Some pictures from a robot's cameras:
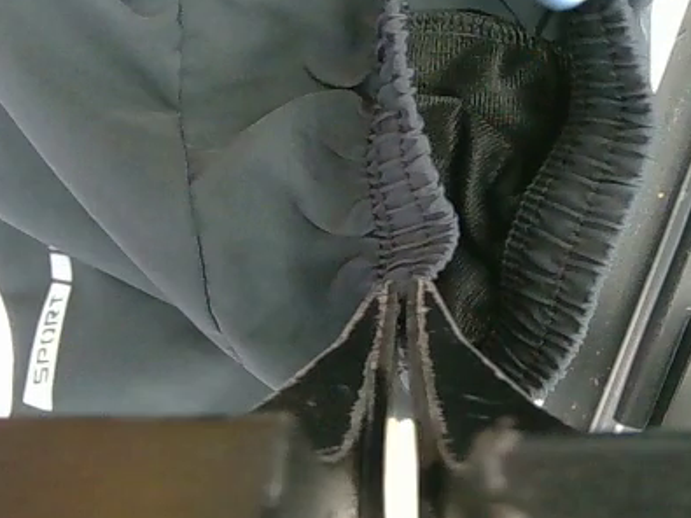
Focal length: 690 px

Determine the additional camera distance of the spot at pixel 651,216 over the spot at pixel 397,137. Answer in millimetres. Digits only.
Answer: 74
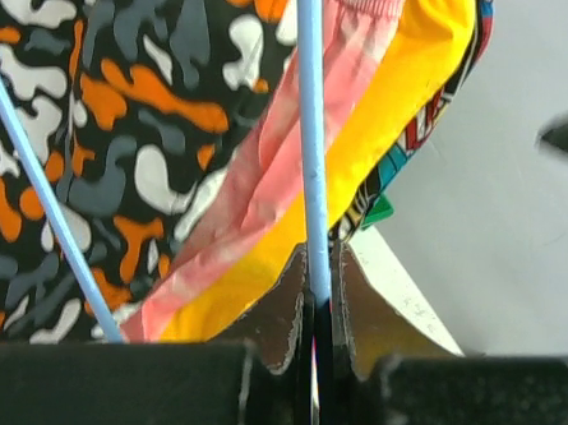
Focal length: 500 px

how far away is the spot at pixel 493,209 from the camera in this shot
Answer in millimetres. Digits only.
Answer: 817
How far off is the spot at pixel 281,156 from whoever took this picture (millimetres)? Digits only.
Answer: 374
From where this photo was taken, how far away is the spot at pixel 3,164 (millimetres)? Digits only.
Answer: 377
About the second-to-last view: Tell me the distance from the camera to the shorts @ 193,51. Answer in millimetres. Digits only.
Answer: 178
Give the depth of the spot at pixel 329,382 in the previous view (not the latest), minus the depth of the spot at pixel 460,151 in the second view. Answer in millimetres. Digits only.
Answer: -734
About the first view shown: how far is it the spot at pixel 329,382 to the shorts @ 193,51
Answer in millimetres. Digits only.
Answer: 117
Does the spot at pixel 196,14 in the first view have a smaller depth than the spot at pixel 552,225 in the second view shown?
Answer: Yes
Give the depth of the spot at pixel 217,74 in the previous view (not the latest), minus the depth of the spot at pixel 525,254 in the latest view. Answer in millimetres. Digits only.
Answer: -623
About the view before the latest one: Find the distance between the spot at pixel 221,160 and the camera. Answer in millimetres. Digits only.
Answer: 182
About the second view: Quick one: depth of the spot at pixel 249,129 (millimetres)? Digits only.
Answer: 262
